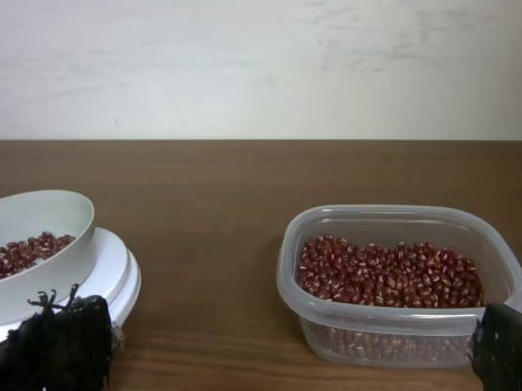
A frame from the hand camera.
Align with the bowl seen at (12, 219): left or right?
Left.

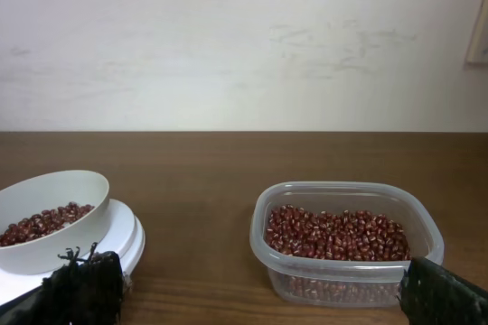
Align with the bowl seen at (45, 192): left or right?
Left.

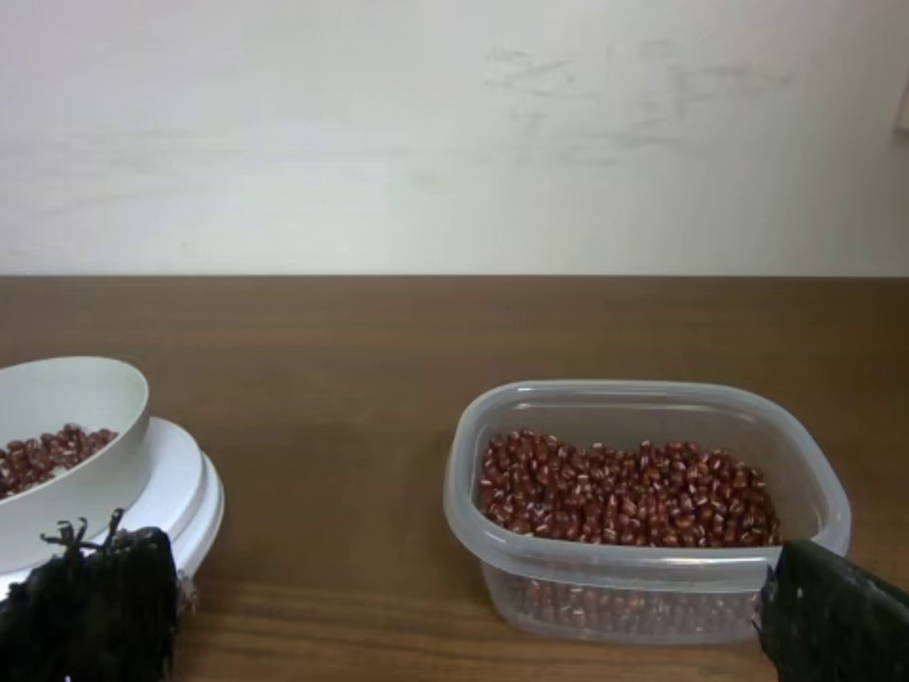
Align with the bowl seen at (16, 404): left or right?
Left.

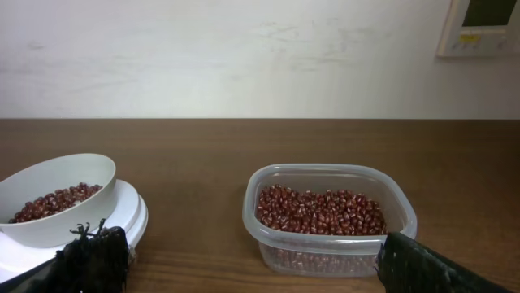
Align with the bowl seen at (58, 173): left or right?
Left.

